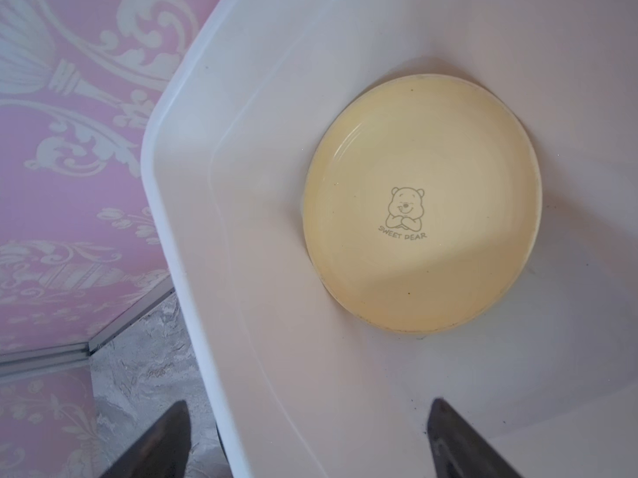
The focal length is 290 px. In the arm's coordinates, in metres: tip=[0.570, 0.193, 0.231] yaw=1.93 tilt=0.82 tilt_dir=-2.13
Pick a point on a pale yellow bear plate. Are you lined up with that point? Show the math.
Pale yellow bear plate: at (423, 202)
Where the gripper would land, going straight down: (430, 339)
Gap right in the picture: about 0.007 m, ignoring height (the point only appears left of the landing spot because of the viewpoint)
Gap up in the picture: about 0.110 m
Picture right, in the arm's axes = (cos(yaw), sin(yaw)) = (cos(1.93), sin(1.93)) = (-0.352, 0.936)
Picture up, in the arm's axes = (-sin(yaw), cos(yaw)) = (-0.936, -0.352)
Move = gap right * picture right + gap up * picture up = 0.007 * (-0.352, 0.936) + 0.110 * (-0.936, -0.352) = (-0.105, -0.032) m
New position = tip + move = (0.570, 0.193) + (-0.105, -0.032) = (0.465, 0.161) m
Length of the move = sqrt((-0.105)^2 + (-0.032)^2) = 0.110 m
Lined up (within 0.02 m)? 0.110 >= 0.02, so no
